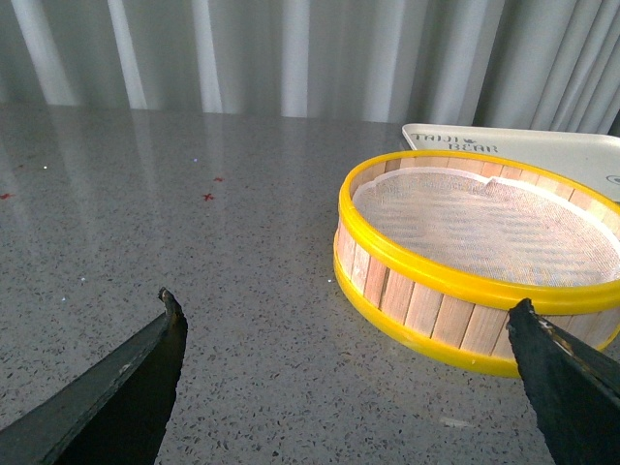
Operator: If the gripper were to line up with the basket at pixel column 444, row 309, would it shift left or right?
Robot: right
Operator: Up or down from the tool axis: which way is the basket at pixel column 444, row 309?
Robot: down
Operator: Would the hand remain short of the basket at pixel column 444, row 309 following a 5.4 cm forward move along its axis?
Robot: yep
